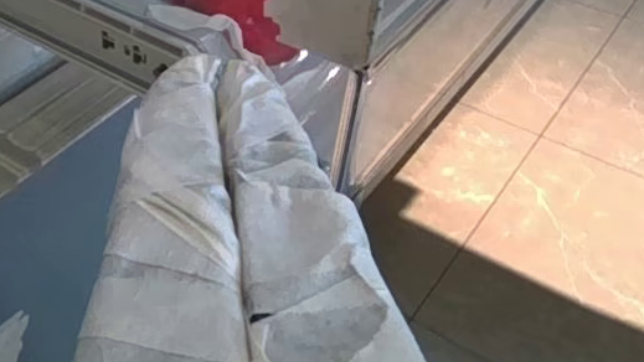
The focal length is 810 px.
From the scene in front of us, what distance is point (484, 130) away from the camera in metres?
1.855

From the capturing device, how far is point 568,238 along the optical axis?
1665 mm

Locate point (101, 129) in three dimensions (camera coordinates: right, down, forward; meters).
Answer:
(-0.133, -0.031, 0.476)

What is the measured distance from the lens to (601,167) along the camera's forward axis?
182.8 cm

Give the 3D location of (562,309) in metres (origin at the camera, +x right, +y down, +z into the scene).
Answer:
(0.402, 0.219, 1.542)

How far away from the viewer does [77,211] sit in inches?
19.41

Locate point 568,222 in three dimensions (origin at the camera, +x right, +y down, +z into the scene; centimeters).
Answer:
(45.7, 7.5, 169.8)

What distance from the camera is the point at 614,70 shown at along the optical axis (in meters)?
2.089

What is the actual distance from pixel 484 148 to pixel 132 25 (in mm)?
1509

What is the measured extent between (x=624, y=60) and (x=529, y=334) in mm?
915

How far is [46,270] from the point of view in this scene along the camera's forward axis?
1.605 feet

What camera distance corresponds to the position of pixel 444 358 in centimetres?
141.6

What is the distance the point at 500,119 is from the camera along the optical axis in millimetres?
1892

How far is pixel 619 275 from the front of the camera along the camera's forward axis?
63.76 inches
